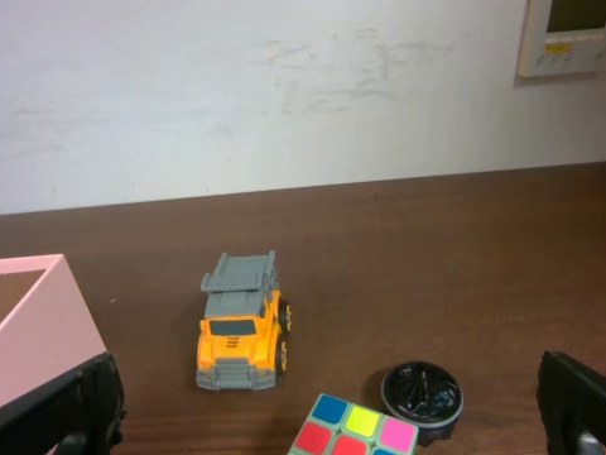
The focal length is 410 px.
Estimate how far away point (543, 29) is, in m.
0.55
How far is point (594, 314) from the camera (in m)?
0.35
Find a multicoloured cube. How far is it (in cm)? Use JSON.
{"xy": [345, 430], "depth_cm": 21.0}
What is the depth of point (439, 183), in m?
0.61
